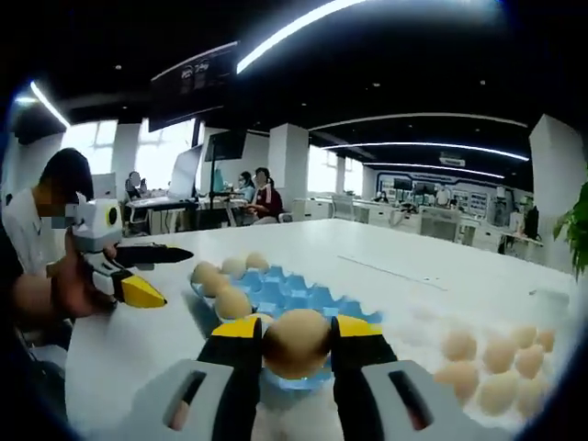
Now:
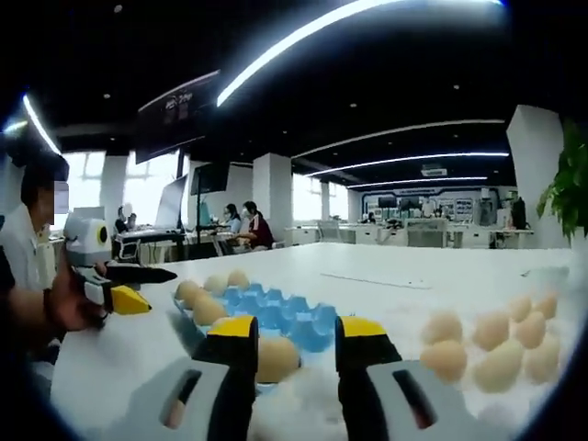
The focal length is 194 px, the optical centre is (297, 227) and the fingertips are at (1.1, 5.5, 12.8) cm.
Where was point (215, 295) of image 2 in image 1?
[234, 278]
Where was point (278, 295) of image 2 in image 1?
[300, 282]
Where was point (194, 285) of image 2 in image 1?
[211, 267]
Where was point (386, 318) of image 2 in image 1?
[399, 314]
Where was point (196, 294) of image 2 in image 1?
[216, 281]
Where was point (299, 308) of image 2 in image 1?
[323, 299]
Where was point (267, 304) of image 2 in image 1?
[289, 295]
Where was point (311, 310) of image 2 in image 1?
[336, 304]
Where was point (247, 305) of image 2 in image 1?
[269, 291]
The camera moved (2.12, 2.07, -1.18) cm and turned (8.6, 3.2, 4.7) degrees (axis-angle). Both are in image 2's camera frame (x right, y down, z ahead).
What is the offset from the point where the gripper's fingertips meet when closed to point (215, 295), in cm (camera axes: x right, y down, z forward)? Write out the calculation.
Match in image 1: (234, 278)
Lens distortion: too large to triangulate
Depth ~ 26.8 cm
Right of the camera ~ -12.6 cm
Down from the camera ~ 10.4 cm
Offset = (right, down, depth) - fingertips = (-12.6, 10.4, 26.8) - (1.1, 5.5, 12.8) = (-13.7, 4.9, 14.0) cm
Between the fingers? no
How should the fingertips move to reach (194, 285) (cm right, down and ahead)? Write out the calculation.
Match in image 1: (211, 267)
Lens distortion: too large to triangulate
Depth ~ 25.7 cm
Right of the camera ~ -15.7 cm
Down from the camera ~ 8.8 cm
Offset = (right, down, depth) - fingertips = (-15.7, 8.8, 25.7) - (1.1, 5.5, 12.8) = (-16.8, 3.3, 12.9) cm
Between the fingers? no
